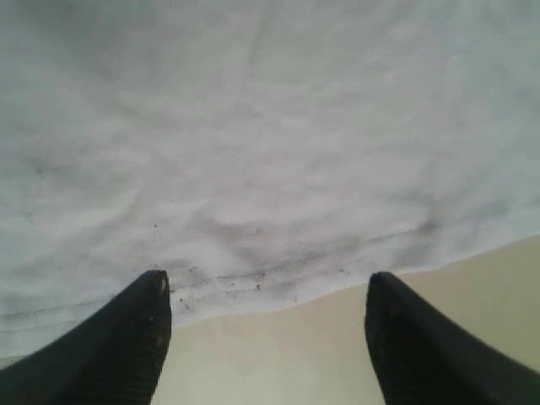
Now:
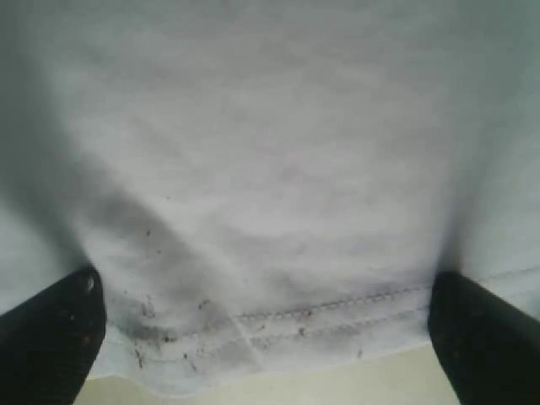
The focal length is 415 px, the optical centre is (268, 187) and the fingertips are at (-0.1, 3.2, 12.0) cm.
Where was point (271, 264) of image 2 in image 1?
[239, 243]
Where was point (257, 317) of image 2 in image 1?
[229, 278]
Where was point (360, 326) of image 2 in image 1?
[295, 281]
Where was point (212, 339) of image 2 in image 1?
[198, 291]
